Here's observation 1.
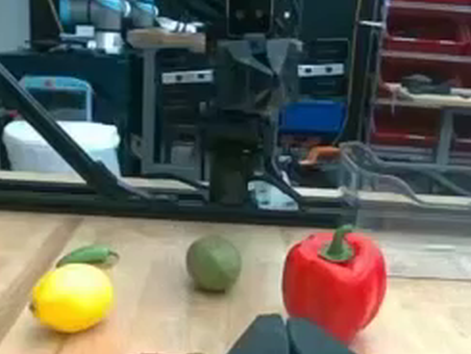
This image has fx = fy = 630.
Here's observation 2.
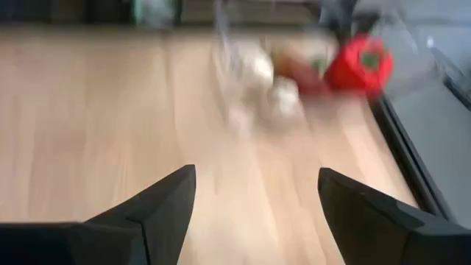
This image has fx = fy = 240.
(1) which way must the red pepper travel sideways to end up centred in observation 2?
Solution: Left
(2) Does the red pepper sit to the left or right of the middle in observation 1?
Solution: Right
